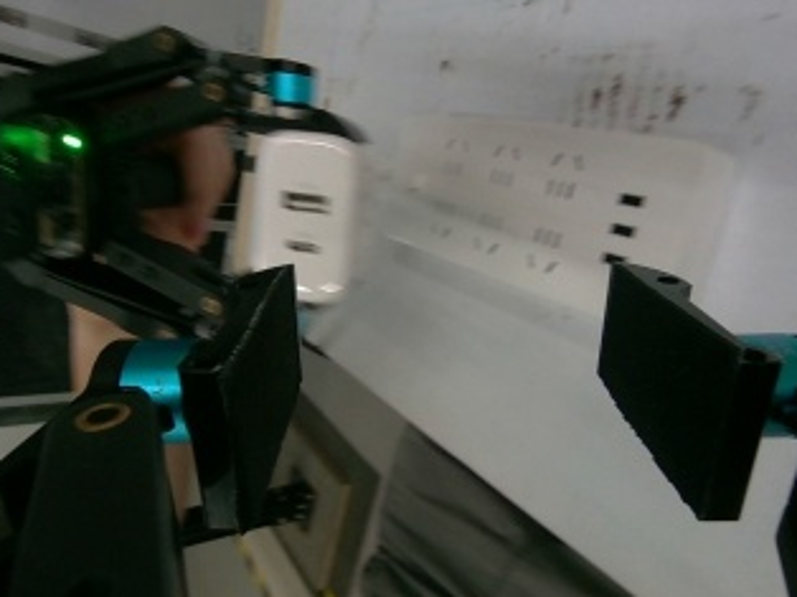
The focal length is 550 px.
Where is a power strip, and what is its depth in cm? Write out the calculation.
Position in the image: (534, 201)
Opposite edges: (544, 299), (569, 128)
Apparent size = √((569 − 544)² + (299 − 128)²) = 173 px
Real size ≈ 8.8 cm
Depth = focal length × real size ÷ apparent size = 550 × 8.8 ÷ 173 = 28.0 cm
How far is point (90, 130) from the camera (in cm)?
18.4
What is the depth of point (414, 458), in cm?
41.6
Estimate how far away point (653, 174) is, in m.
0.243
